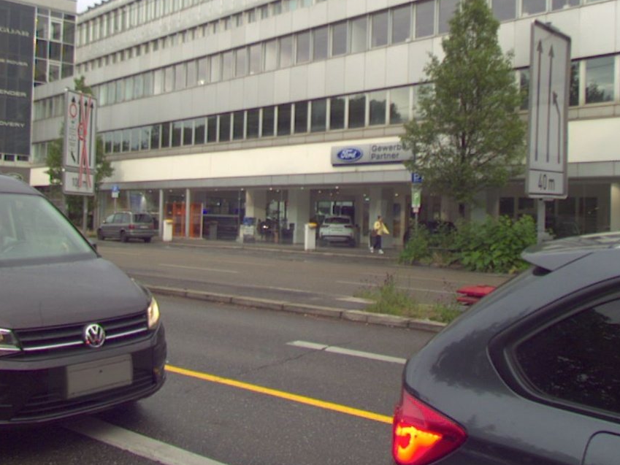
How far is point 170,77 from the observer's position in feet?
156

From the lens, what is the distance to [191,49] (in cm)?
4298

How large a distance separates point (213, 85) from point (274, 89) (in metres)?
5.25

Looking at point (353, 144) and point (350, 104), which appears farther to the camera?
point (350, 104)

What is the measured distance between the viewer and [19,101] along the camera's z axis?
5912cm

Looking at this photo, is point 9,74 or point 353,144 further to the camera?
point 9,74

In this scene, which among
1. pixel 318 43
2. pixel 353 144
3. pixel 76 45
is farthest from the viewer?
pixel 76 45

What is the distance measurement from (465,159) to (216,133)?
2747 cm

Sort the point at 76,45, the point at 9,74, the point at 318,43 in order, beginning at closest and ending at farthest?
the point at 318,43 < the point at 9,74 < the point at 76,45

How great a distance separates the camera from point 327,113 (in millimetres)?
35043

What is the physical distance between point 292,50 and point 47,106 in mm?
29957

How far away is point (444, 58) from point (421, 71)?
1181mm

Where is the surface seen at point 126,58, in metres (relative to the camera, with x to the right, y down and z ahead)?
(-14.57, -13.46, 56.33)

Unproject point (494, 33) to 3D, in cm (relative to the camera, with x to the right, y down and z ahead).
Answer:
(647, -687, 2601)

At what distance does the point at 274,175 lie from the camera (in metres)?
37.3

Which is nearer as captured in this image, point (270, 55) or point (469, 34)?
point (469, 34)

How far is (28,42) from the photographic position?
59432 mm

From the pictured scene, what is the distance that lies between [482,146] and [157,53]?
31.7 metres

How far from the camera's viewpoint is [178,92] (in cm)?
4446

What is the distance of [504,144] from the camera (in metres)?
24.3

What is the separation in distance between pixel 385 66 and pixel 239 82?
33.8ft

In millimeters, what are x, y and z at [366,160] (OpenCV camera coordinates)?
(2475, -3136, 32687)

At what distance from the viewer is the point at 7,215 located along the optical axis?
6.21 meters
